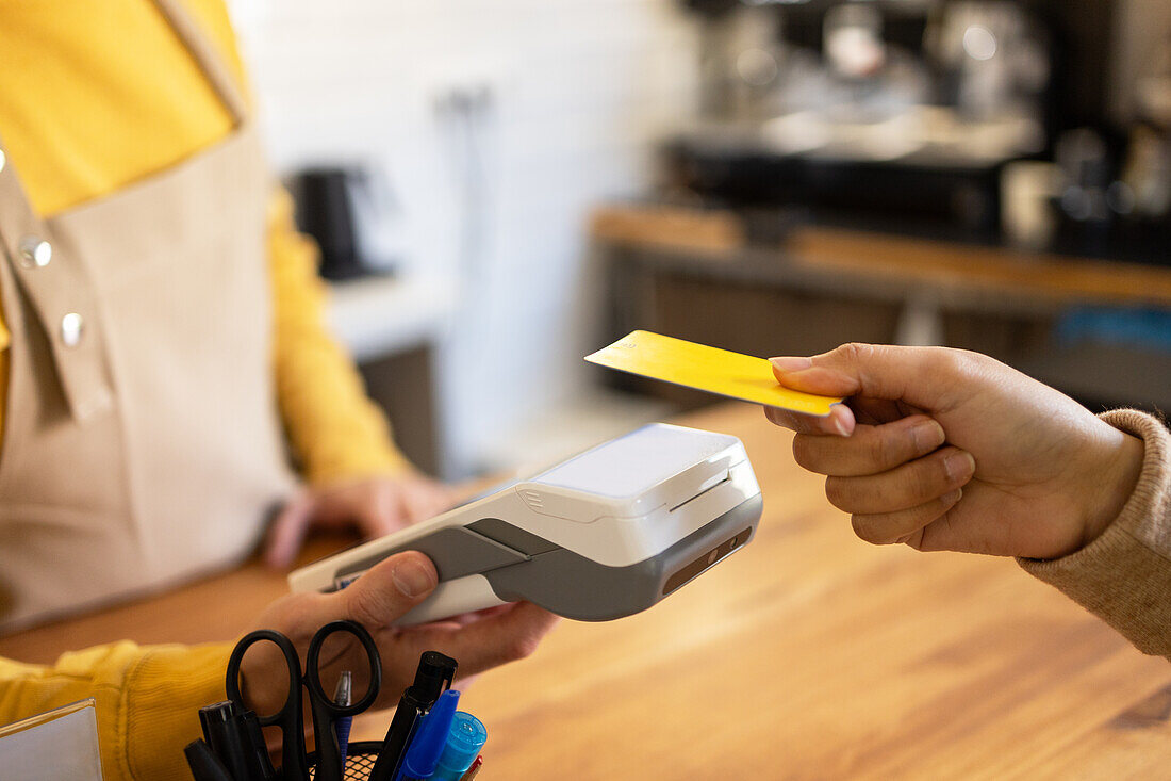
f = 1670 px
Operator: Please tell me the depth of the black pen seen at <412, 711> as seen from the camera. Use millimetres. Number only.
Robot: 573
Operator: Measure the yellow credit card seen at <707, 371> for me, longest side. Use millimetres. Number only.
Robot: 88
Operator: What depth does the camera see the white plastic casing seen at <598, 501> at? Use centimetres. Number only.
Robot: 56.1
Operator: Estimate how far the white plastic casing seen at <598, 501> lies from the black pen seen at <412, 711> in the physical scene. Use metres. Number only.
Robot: 0.097
